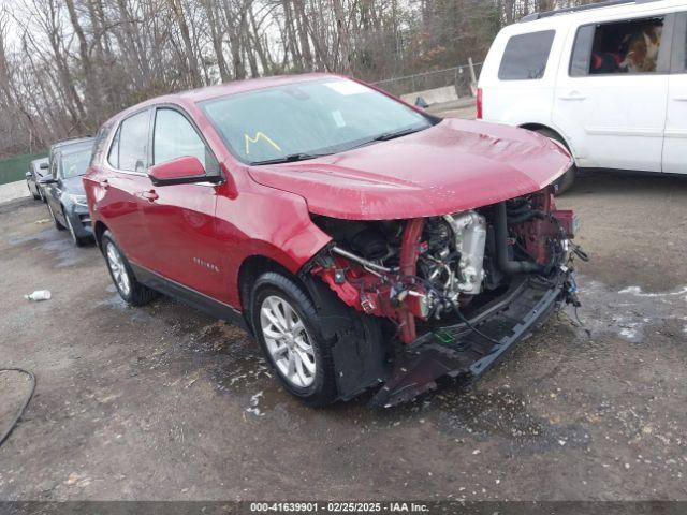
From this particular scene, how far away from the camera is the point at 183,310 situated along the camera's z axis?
5547 mm

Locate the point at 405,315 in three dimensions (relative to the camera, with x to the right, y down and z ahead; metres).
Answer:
(0.30, 0.29, 2.92)

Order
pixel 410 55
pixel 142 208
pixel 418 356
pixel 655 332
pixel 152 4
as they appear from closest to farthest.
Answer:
pixel 418 356
pixel 655 332
pixel 142 208
pixel 152 4
pixel 410 55

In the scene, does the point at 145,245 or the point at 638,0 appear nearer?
the point at 145,245

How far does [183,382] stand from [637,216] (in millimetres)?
4518

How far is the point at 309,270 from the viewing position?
2.99m

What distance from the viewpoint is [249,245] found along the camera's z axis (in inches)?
130

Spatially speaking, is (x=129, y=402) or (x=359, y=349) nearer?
(x=359, y=349)

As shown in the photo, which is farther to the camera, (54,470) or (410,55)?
(410,55)

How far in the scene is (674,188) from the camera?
21.2ft

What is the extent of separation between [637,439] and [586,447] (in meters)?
0.24

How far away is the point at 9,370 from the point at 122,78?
84.6ft

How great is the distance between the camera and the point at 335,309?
3.05m

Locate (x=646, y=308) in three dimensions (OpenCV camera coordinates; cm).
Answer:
(204, 34, 401)

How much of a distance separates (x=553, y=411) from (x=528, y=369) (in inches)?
17.2

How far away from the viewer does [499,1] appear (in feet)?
101

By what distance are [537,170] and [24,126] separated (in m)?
29.9

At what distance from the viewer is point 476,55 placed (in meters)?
31.0

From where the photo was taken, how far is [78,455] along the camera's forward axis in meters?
3.46

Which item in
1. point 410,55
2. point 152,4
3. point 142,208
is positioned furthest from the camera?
point 410,55

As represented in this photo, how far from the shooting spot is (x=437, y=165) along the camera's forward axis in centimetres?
309

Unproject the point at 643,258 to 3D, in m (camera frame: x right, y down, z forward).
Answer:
(2.44, 0.00, 4.85)

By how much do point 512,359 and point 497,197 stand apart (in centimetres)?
123
